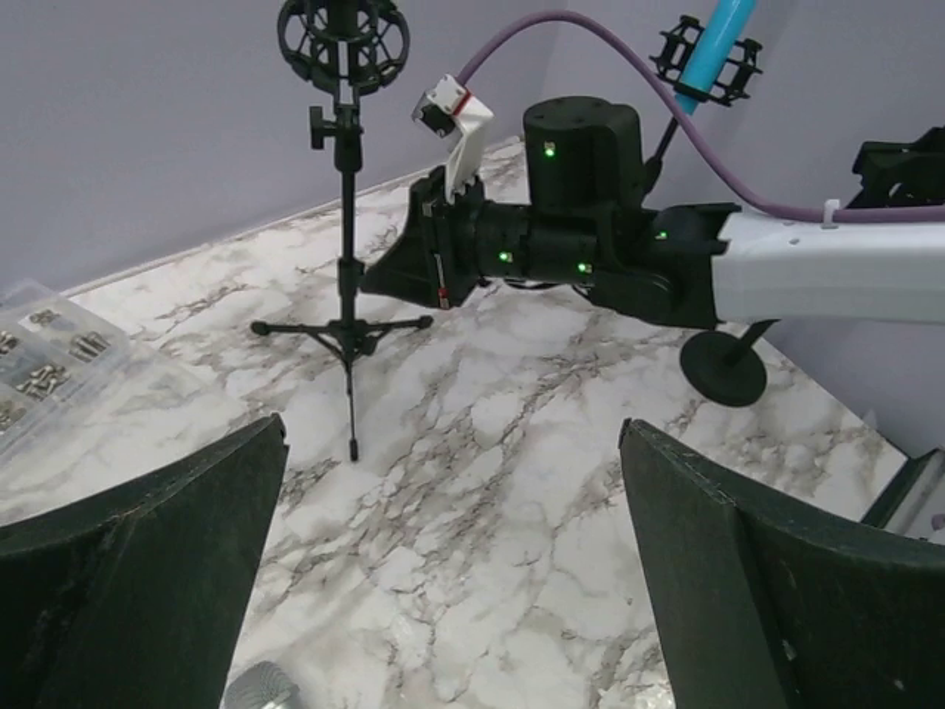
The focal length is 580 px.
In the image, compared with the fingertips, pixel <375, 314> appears higher.
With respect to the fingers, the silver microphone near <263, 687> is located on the left.
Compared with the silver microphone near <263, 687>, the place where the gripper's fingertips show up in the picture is higher.
